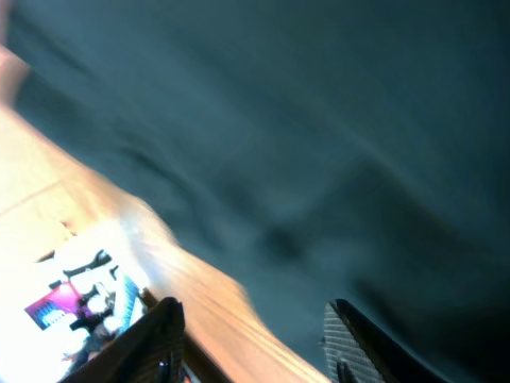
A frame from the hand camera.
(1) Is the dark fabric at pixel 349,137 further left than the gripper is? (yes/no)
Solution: no
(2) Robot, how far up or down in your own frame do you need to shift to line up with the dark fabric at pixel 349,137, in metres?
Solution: up: 0.044 m
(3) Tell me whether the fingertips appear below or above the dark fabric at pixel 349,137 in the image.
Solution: below
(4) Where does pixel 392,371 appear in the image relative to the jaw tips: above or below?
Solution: below
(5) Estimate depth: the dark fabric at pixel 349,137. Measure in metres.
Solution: 0.096 m
